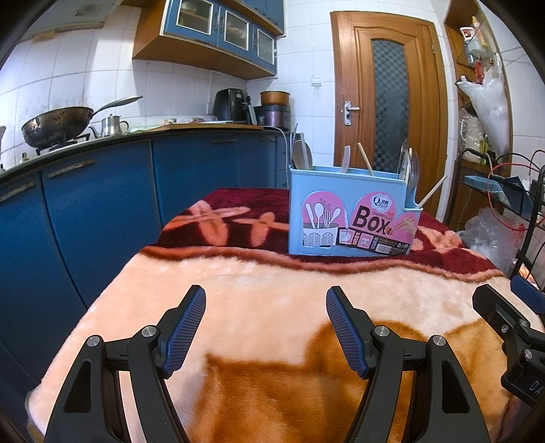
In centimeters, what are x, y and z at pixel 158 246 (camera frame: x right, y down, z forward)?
(-15.6, 1.9, 27.2)

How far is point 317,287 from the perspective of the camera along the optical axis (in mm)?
201

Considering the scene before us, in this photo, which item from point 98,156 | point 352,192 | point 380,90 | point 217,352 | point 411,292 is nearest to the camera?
point 217,352

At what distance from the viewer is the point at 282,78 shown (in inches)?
54.68

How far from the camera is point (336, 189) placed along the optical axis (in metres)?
0.226

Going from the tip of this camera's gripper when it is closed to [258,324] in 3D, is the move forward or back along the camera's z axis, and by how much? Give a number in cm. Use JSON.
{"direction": "forward", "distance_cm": 3.0}

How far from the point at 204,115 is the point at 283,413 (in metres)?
1.585

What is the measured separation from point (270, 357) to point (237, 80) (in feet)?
6.277

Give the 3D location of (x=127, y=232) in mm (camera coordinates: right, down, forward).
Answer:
(-453, -4, 573)

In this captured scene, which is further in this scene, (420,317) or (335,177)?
(335,177)

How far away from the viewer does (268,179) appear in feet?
4.186

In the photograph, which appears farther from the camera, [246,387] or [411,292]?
[411,292]

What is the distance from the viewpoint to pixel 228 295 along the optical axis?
190 mm

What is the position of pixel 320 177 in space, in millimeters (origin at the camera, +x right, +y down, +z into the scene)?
(59, -63, 224)

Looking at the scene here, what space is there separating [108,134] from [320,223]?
103.7 centimetres

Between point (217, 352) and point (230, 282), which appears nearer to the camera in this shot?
point (217, 352)

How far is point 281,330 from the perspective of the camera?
0.156 m

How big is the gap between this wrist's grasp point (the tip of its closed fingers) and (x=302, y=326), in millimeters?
57

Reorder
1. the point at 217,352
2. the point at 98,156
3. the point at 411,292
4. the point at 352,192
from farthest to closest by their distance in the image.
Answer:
1. the point at 98,156
2. the point at 352,192
3. the point at 411,292
4. the point at 217,352

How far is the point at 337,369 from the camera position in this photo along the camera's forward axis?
119 mm

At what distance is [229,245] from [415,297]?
0.779ft

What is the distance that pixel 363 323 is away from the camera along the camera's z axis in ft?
0.259

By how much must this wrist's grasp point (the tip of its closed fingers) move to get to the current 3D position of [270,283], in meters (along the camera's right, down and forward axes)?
(0.003, 0.015, 0.078)

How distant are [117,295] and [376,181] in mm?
317

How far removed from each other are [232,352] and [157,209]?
661mm

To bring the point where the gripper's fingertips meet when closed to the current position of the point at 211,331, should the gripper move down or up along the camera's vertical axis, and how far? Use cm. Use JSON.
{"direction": "down", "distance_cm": 4.4}

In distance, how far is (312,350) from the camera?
0.137 metres
